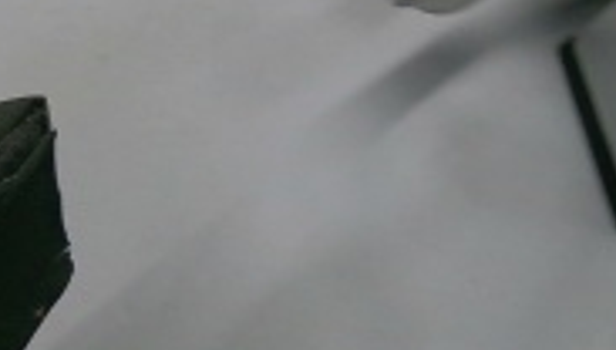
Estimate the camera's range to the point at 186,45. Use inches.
about 6.0 inches
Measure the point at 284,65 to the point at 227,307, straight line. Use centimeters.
about 5.3 centimeters
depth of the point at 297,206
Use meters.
about 0.138 meters
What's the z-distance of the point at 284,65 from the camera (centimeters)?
about 15.2 centimeters
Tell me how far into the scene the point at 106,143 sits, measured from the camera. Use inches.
about 5.5 inches
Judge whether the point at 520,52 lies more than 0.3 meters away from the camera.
no
